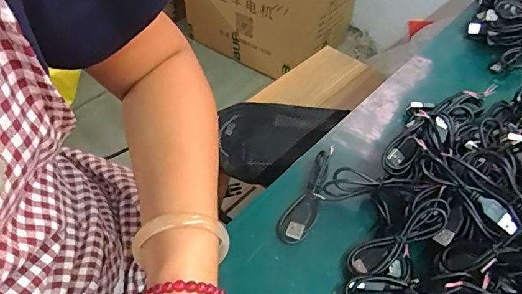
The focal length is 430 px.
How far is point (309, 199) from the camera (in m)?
0.35
